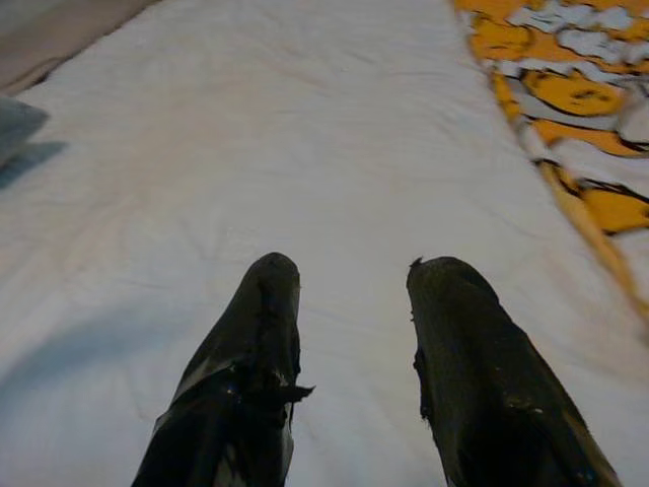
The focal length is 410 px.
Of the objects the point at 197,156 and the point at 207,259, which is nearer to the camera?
the point at 207,259

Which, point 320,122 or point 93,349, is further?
point 320,122

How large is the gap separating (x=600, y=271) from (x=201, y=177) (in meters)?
0.38

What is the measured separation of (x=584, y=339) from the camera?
0.28 meters

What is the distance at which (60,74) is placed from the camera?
703 mm

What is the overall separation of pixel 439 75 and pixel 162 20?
0.63 metres

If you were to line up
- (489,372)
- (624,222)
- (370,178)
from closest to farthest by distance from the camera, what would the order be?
(489,372), (624,222), (370,178)

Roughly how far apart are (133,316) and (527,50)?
0.64 metres

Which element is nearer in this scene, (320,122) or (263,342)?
(263,342)

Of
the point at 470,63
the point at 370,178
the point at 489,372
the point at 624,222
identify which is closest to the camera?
the point at 489,372

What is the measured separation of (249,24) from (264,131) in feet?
1.43

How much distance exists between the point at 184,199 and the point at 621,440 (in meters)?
0.40

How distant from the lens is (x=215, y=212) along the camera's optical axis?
0.41m

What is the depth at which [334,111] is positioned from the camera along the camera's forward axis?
0.54 m

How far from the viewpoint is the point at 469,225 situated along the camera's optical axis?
37.0 cm

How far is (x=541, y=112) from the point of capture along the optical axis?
1.578 feet

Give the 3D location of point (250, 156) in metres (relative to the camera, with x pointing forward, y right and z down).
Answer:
(0.475, -0.082, -0.099)

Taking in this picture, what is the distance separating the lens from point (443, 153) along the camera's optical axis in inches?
17.80

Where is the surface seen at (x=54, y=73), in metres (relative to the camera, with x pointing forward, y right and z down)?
(0.710, -0.461, -0.291)

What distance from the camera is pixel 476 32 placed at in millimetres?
681

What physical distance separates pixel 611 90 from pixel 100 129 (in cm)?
64.7

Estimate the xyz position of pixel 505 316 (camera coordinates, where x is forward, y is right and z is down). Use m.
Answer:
(0.074, 0.033, 0.013)

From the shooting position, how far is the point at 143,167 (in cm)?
46.9
